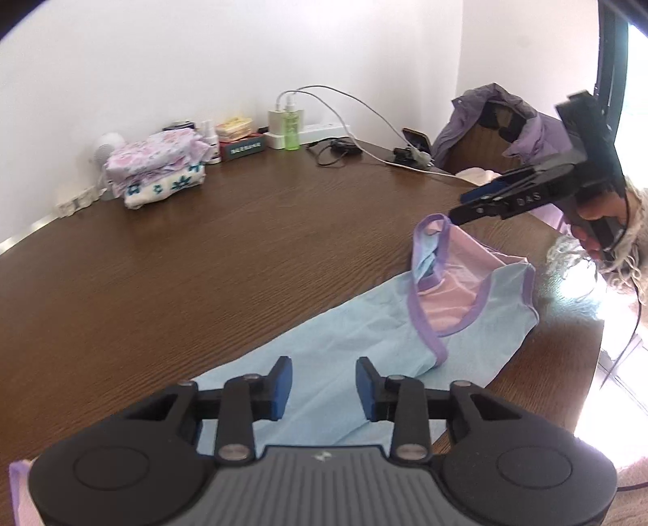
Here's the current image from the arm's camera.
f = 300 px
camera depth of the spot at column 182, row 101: 511 mm
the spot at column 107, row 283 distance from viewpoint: 289 mm
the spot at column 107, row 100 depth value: 396 mm
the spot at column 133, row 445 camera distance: 52 mm
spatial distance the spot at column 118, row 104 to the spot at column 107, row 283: 432 mm
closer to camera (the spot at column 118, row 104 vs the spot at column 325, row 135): the spot at column 118, row 104
